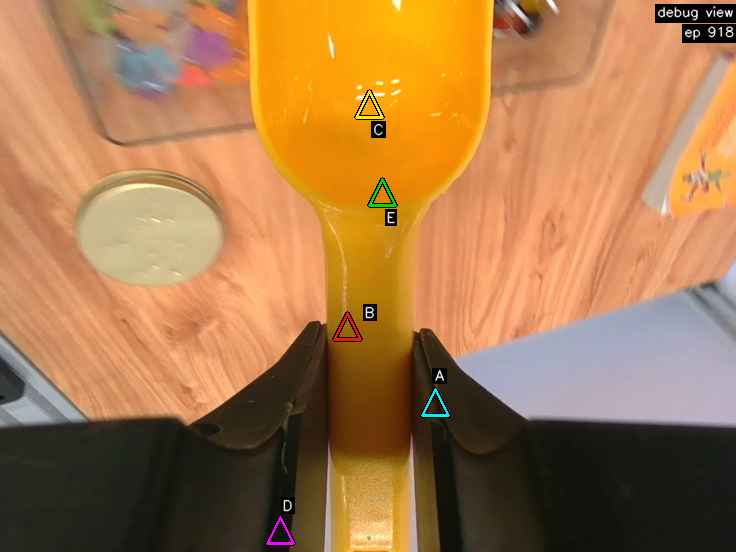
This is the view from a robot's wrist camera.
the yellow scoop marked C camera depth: 10.2 cm
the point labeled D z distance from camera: 6.6 cm
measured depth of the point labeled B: 11.4 cm
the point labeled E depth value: 10.5 cm
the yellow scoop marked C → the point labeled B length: 4.9 cm
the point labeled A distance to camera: 8.6 cm
